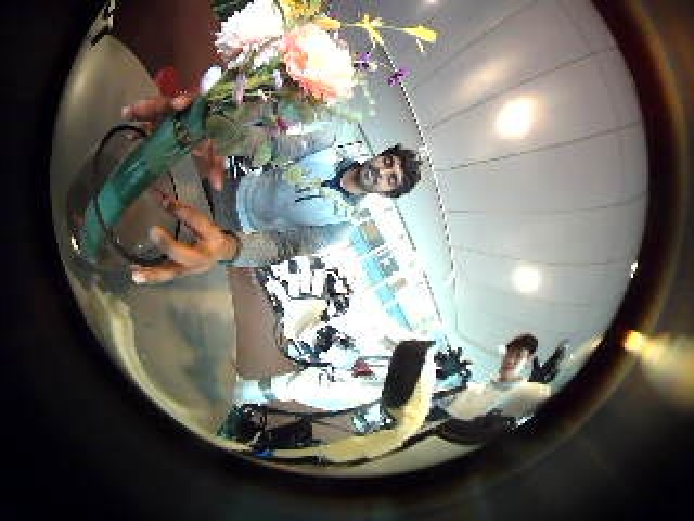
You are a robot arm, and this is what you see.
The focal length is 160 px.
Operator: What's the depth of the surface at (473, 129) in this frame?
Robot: Approx. 142.3 cm
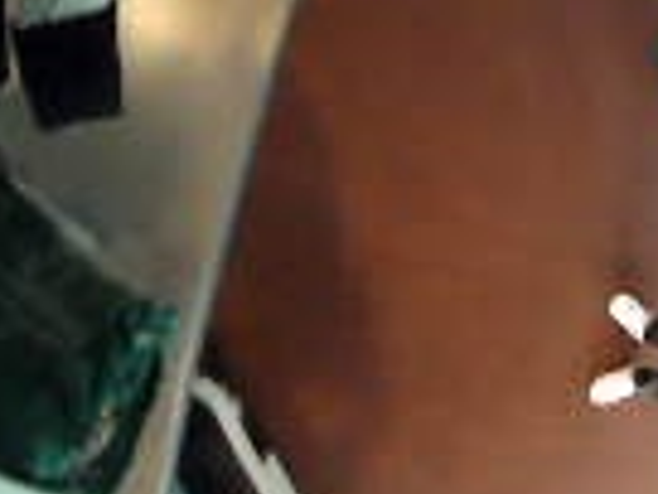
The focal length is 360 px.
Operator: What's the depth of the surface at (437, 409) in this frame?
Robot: Approx. 89.6 cm
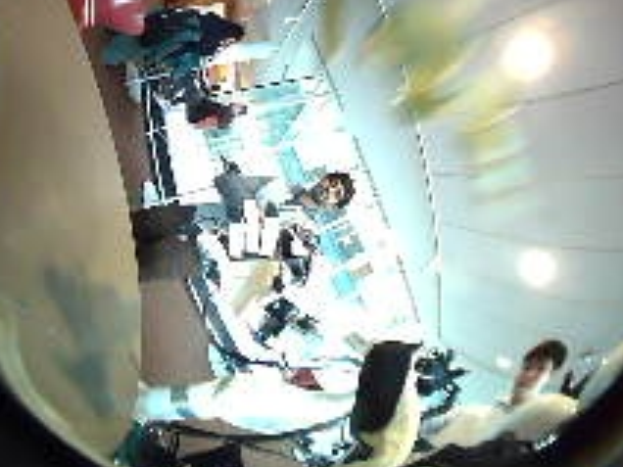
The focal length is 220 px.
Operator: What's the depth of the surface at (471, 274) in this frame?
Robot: Approx. 229.5 cm
